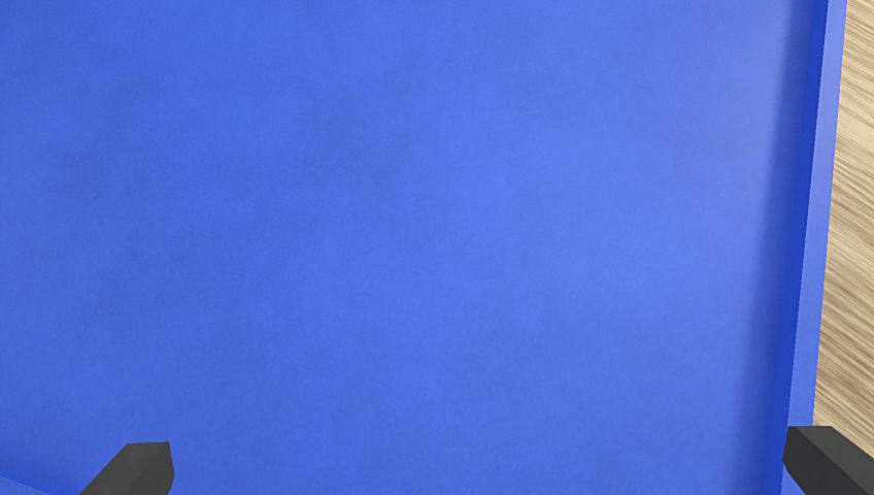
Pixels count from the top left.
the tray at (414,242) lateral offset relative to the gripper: Left 1 centimeter
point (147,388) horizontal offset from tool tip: Left 7 centimeters
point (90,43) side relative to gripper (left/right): Left
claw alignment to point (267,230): Left 5 centimeters / up 2 centimeters
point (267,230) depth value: 16 centimeters
